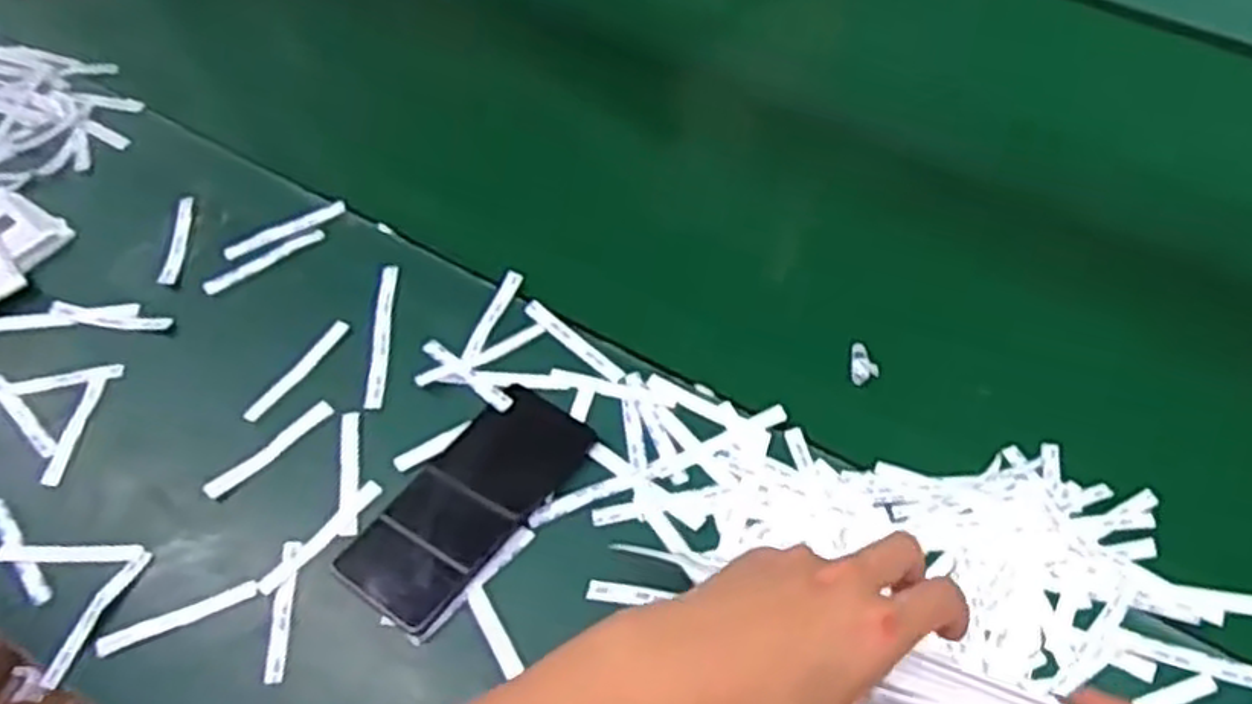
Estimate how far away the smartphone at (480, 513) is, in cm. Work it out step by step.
Edges: (558, 408), (371, 606)
True size parallel to the image plane: about 16.6 cm
Size in pixels = sqrt((558 - 371)^2 + (606 - 408)^2) = 272 px
Focal length: about 980 px
Distance = focal length * true size / size in pixels = 980 * 16.6 / 272 = 59.8 cm
